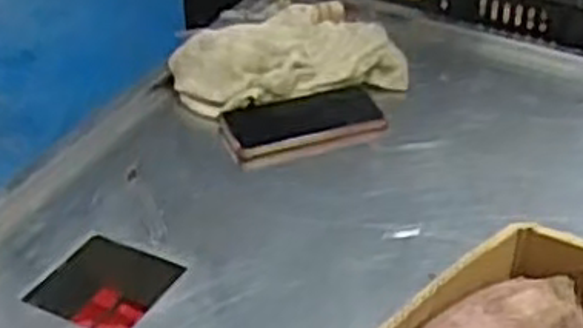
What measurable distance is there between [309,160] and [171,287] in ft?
0.687

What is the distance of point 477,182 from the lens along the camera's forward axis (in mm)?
946

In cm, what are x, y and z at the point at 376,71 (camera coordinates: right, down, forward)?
(9.0, -9.7, 105.4)

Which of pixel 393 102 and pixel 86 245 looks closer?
pixel 86 245

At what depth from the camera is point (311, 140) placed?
98.9cm

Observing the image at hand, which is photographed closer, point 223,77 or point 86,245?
point 86,245

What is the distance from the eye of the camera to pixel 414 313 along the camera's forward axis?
0.512 m

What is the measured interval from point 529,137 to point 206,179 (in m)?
0.329

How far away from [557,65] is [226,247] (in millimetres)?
441

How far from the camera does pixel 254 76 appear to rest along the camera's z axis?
101.6 centimetres

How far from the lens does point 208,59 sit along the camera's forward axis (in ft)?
3.374

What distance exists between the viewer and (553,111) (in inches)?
40.55

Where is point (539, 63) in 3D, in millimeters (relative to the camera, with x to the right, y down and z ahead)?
(270, -109, 1081)

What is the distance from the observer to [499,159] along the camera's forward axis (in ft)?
3.194

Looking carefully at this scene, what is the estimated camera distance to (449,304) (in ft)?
1.747

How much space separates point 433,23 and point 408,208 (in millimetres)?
299

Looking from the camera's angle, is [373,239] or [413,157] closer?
[373,239]

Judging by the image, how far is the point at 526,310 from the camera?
0.526 meters

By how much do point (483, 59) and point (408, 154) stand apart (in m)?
0.182

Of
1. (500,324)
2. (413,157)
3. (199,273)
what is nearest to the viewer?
(500,324)

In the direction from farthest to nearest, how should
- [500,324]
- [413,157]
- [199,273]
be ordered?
[413,157] → [199,273] → [500,324]

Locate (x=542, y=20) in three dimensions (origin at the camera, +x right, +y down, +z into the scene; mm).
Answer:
(281, -160, 1112)

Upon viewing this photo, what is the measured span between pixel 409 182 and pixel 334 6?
28.5 centimetres
